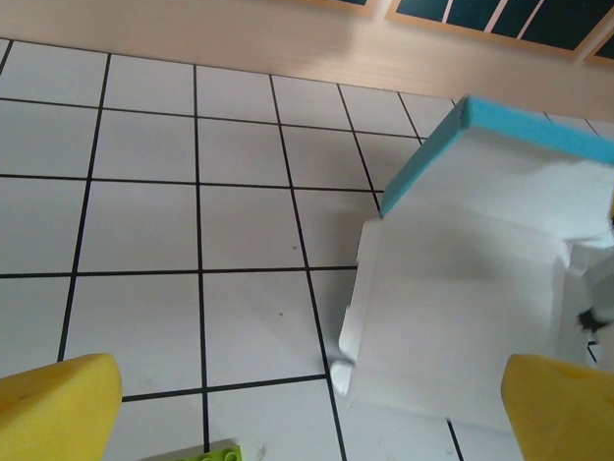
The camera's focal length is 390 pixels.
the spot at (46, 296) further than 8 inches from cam yes
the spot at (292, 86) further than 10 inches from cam yes
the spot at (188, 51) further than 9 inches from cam yes
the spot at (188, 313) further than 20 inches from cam no
